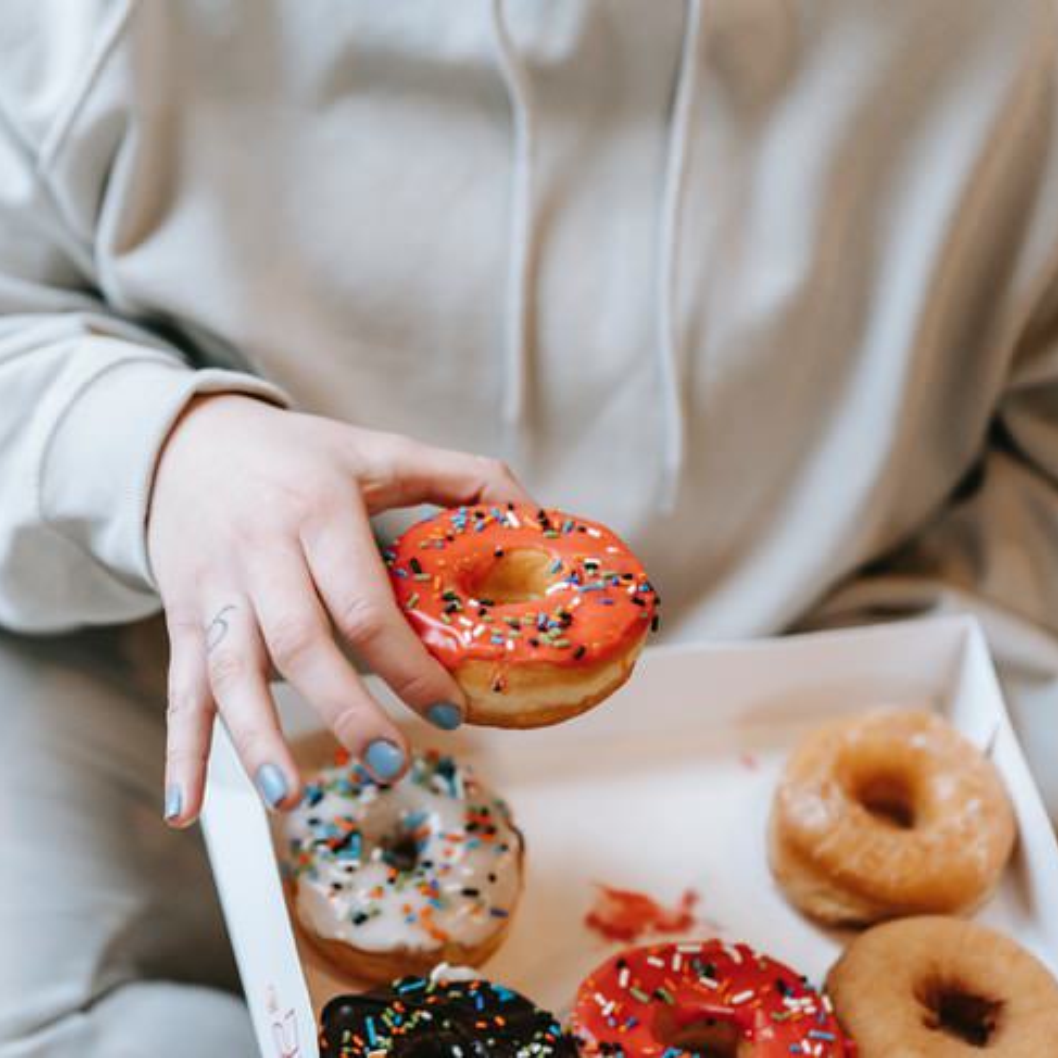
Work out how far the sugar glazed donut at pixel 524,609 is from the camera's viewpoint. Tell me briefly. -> Estimated at 85.3 cm.
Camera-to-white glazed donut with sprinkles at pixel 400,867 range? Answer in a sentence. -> I'd say 97.6 cm.
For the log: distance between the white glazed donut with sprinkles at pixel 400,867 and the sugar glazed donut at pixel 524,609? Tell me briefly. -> About 16.2 cm.
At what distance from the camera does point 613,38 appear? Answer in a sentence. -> It's roughly 97.1 cm from the lens.
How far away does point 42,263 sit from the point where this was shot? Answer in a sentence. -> I'd estimate 102.0 cm.
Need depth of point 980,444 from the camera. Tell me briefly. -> Looks like 104.2 cm.
